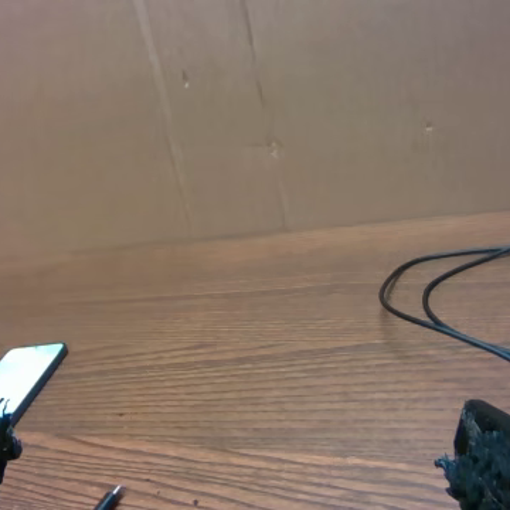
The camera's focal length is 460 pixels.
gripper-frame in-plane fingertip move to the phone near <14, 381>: left by 8.8 inches, then down by 9.3 inches
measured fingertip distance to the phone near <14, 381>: 17.1 inches
